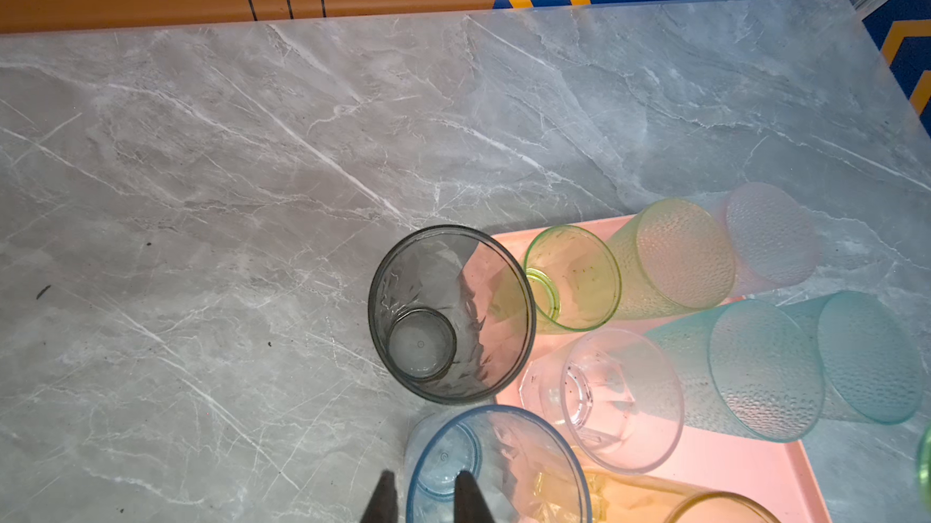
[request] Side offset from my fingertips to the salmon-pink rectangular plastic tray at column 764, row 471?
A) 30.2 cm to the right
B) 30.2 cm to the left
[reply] A) 30.2 cm to the right
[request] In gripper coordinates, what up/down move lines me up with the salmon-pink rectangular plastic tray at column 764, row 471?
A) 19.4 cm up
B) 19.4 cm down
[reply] B) 19.4 cm down
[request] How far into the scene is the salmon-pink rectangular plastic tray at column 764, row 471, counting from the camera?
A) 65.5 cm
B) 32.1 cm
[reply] B) 32.1 cm
